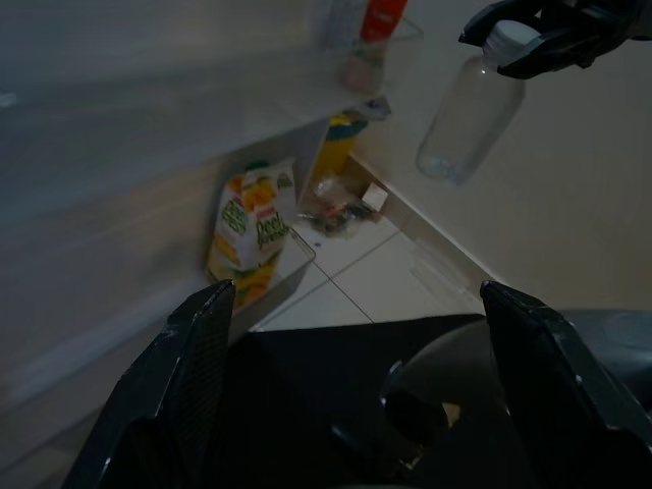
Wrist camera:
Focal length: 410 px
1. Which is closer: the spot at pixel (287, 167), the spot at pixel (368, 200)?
spot at pixel (287, 167)
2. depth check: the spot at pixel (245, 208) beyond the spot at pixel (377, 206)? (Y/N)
N
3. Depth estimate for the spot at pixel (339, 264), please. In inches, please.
45.7
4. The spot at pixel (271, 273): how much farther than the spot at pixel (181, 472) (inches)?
23.7
